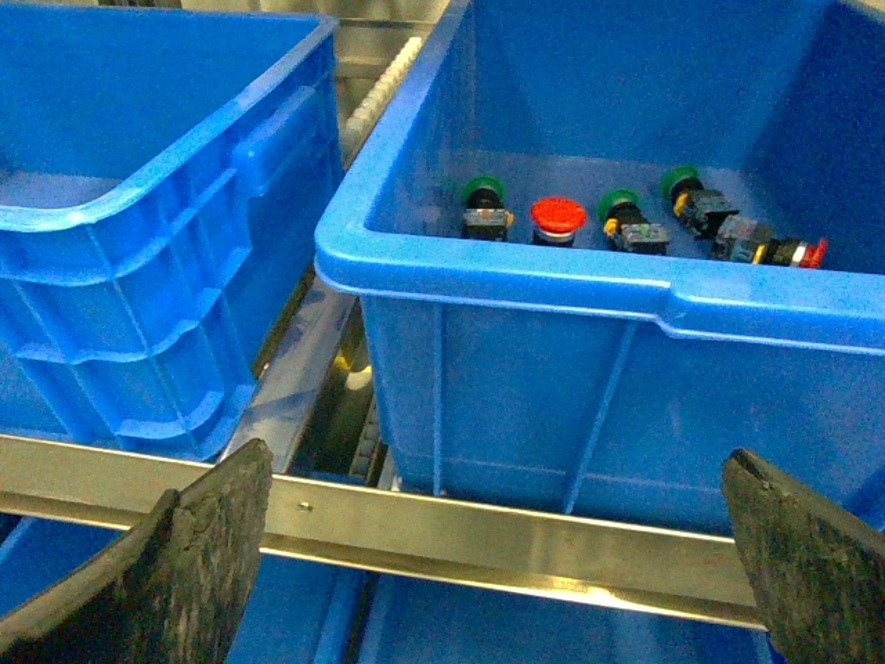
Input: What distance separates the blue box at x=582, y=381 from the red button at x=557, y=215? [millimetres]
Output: Straight line: 226mm.
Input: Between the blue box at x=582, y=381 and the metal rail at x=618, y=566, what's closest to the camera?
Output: The blue box is the nearer one.
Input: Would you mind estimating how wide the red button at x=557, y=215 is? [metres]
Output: It's about 0.040m across.
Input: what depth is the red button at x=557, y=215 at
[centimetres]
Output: Its depth is about 40.9cm.
